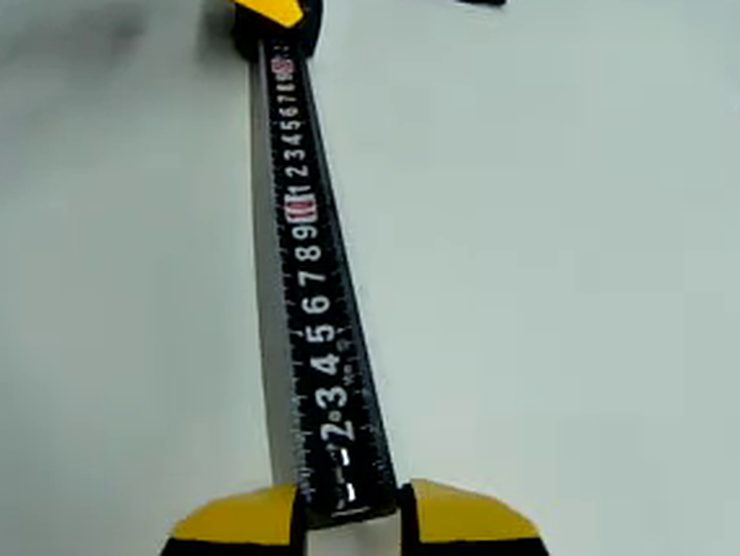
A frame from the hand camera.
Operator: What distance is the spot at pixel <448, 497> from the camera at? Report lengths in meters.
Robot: 0.100m
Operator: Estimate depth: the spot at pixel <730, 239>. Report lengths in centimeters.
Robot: 22.5cm
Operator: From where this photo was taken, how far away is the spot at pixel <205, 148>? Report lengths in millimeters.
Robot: 220mm
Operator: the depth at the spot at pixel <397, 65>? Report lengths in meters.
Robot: 0.281m
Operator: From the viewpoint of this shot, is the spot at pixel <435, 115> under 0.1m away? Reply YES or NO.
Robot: NO
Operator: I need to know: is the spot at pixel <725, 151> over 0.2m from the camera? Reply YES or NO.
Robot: YES
